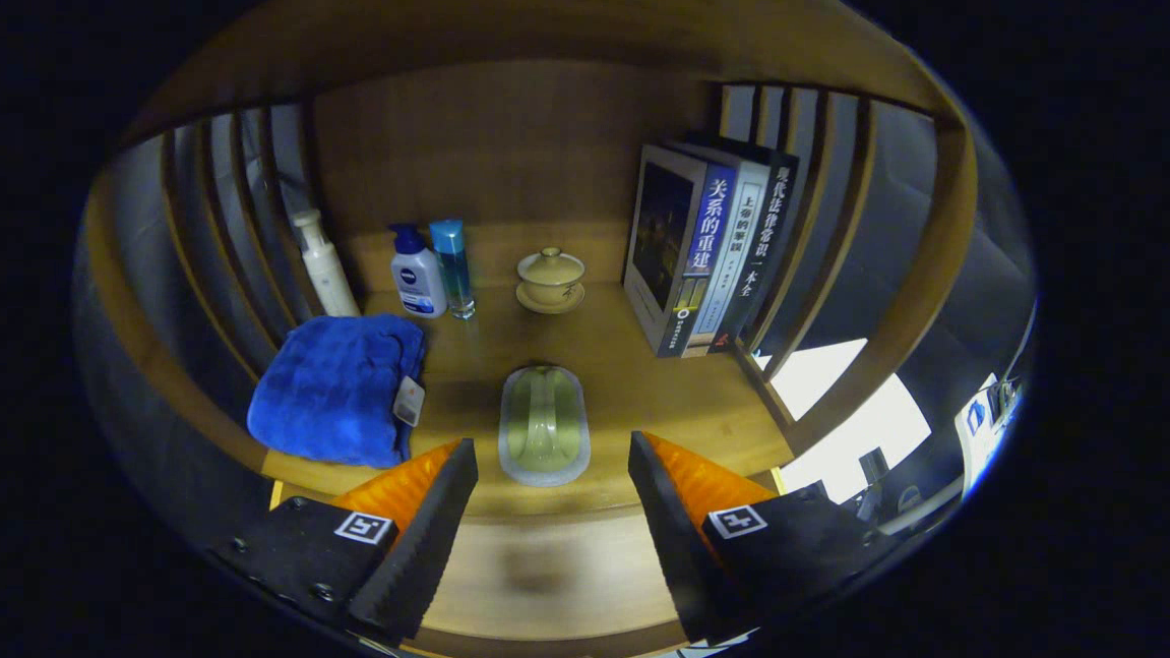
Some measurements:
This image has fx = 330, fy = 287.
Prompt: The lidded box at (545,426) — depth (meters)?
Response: Its depth is about 0.233 meters.

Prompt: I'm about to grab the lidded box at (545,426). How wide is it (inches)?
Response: Looks like 3.0 inches.

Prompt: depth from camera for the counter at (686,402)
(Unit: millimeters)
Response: Its depth is about 315 millimeters.

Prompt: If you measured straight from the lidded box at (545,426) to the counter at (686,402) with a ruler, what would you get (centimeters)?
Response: It's about 16.6 centimeters.

